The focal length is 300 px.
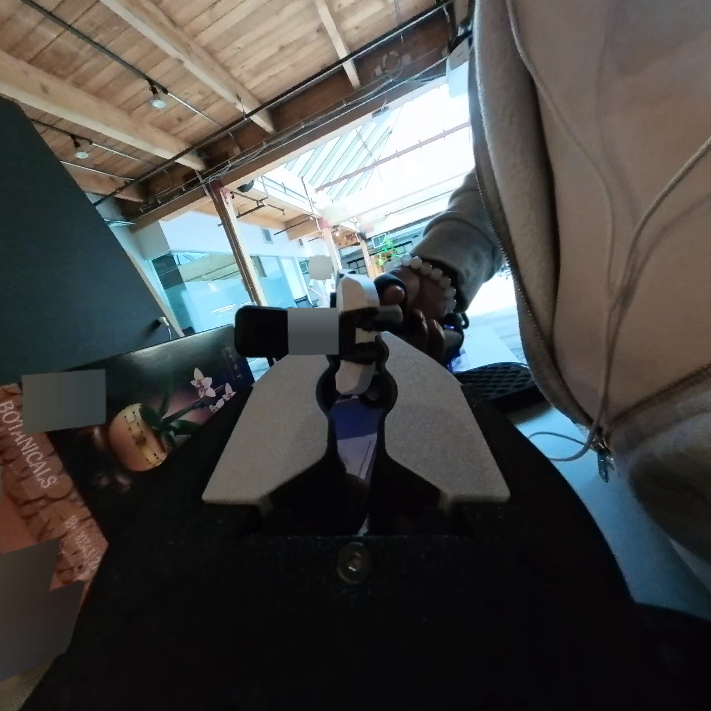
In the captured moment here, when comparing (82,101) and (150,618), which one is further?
(82,101)

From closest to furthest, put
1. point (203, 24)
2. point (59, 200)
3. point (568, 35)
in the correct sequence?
1. point (568, 35)
2. point (59, 200)
3. point (203, 24)

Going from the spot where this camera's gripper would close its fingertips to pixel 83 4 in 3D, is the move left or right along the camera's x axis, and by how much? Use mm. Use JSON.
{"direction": "left", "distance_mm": 2031}

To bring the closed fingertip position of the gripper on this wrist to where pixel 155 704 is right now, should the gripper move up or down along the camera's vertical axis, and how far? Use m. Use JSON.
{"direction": "down", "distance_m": 0.052}

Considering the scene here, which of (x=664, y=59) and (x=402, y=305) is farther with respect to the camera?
(x=402, y=305)

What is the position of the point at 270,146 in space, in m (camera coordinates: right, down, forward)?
(-1.102, -2.714, 3.867)

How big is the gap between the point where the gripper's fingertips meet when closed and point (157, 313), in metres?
0.45

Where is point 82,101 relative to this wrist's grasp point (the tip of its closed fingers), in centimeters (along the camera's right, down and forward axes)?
(-261.6, -242.6, 271.7)

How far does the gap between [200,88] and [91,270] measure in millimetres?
4167

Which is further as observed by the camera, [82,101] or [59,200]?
[82,101]

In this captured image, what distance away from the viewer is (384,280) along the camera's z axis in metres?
0.20

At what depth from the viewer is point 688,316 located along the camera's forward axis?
9.4cm

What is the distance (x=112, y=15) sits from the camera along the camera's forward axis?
7.715 ft

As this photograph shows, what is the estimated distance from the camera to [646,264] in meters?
0.11

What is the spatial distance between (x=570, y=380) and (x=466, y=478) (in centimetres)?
12.3

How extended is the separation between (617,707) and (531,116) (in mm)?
189

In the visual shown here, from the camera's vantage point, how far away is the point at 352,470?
32.4cm

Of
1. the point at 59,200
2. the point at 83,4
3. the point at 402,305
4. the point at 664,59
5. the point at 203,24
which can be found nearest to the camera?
the point at 664,59

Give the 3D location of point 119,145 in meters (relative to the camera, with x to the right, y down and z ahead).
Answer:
(-2.799, -2.487, 3.531)

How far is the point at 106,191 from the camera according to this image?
12.936 feet

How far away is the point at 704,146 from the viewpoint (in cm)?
8.4

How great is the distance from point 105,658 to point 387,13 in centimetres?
456.9

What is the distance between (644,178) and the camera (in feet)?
0.33

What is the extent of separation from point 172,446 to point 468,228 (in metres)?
0.36

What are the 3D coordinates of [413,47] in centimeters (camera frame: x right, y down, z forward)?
(63.5, -339.9, 328.9)

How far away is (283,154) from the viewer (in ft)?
13.07

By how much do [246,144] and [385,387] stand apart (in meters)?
5.07
